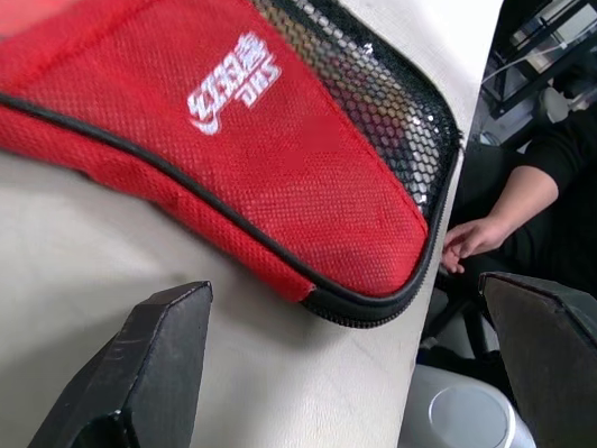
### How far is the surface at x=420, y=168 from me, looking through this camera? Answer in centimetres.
About 16.4 cm from the camera.

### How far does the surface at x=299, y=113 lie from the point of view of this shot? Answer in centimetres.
Its depth is about 14.6 cm.

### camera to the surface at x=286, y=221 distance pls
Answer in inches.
Its depth is about 4.9 in.

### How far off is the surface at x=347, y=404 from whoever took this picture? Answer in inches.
Its depth is about 5.2 in.

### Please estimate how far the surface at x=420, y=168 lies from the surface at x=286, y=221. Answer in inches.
The distance is about 2.6 in.

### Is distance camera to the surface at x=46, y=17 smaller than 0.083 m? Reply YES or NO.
NO.

